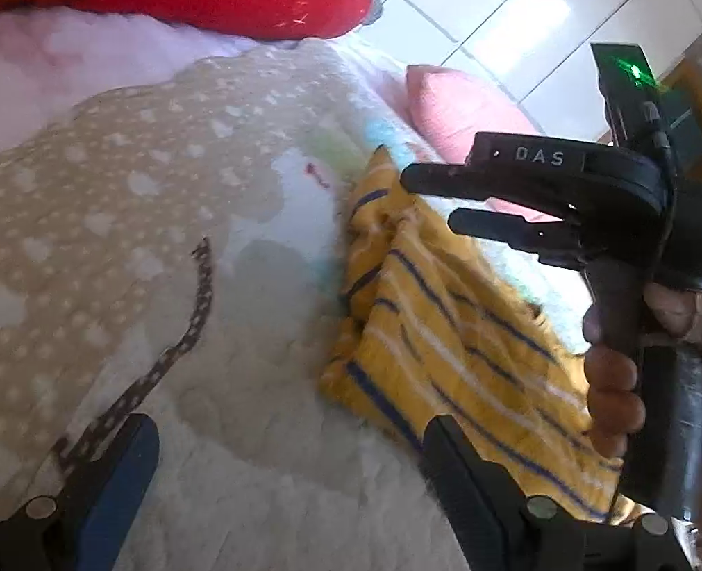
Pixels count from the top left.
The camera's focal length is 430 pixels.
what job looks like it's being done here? someone seems to be using hand-held grippers to handle or fold a piece of clothing on a bed.
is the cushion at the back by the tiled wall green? no, it's pink
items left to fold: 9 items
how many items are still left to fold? 9 items
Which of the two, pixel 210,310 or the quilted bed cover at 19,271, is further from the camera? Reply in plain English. Pixel 210,310 is the farther one.
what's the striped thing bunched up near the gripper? it's a yellow piece of fabric, probably a garment, with dark blue and white stripes.
